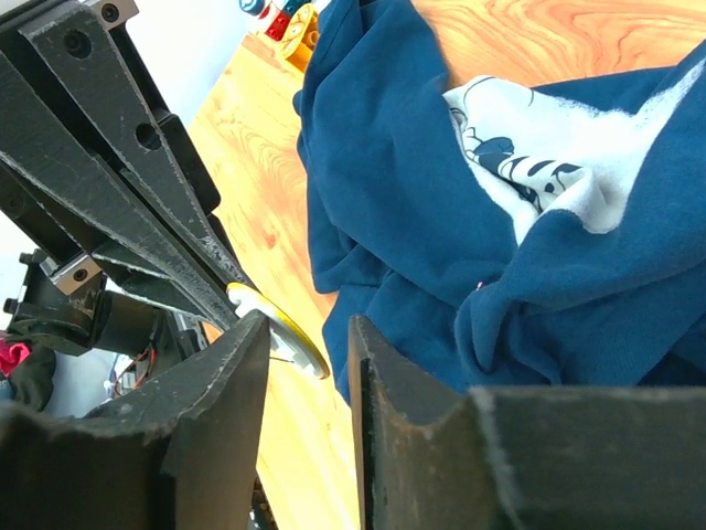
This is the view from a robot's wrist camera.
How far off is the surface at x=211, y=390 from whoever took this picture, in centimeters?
Around 8.4 cm.
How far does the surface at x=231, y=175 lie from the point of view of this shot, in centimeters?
53.8 cm, roughly.
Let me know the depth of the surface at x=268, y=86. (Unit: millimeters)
I'd say 548 mm.
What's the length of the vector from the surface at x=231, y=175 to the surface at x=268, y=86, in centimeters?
Around 11.4 cm, point to point.
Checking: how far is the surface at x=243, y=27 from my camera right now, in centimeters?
Maybe 67.5 cm.
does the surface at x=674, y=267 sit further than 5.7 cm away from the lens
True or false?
true
